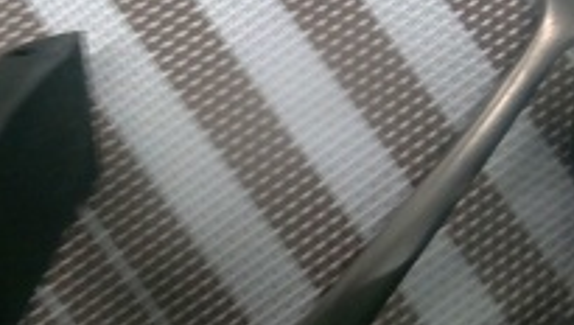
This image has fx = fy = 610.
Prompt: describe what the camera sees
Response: A metal utensil handle lies diagonally across a brown and pale striped woven surface, with a dark gripper-like part at the left edge.

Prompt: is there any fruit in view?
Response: No, none visible.

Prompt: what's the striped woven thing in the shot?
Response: It looks like a woven placemat or similar mat.

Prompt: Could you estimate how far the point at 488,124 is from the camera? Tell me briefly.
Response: About 9.6 centimetres from the camera.

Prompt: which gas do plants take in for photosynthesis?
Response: Carbon dioxide

